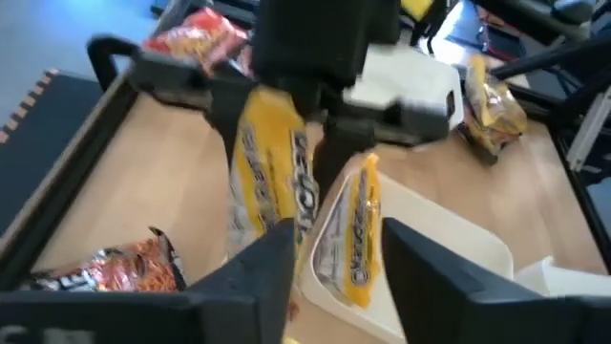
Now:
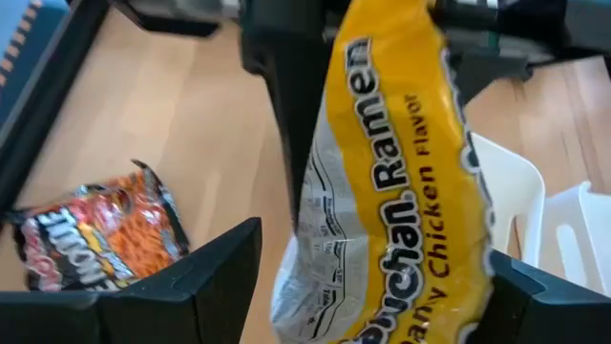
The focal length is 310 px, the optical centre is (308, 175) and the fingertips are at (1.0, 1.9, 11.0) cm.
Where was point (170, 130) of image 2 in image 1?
[183, 200]
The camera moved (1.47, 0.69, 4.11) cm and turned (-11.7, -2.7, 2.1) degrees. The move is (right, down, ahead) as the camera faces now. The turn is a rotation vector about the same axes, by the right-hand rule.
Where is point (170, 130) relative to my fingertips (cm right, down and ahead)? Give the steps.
Same point in image 1: (183, 200)
Lens distortion: small
Corrected for the turn = (183, 200) rotated by (11.7, 2.7, -2.1) degrees = (199, 141)
Parallax in x = 199 - 170 = 29 px
Pixels from centre = 199 - 308 = -109 px
Depth = (focal length × move right - pixels from centre × move ahead) / parallax = (310 × 1.47 - (-109) × 4.11) / 29 = (455.7 - (-447.99)) / 29 = 903.69 / 29 = 31.2 cm
Right of the camera = (x - centre x) × depth / focal length = (170 - 308) × 31.2 / 310 = -13.9 cm
Down from the camera = (y - centre y) × depth / focal length = (130 - 175) × 31.2 / 310 = -4.5 cm
From the fingertips = (right, down, depth) - fingertips = (-13.9, -4.5, 31.2) - (1.0, 1.9, 11.0) = (-14.9, -6.4, 20.2) cm
Between the fingers? no
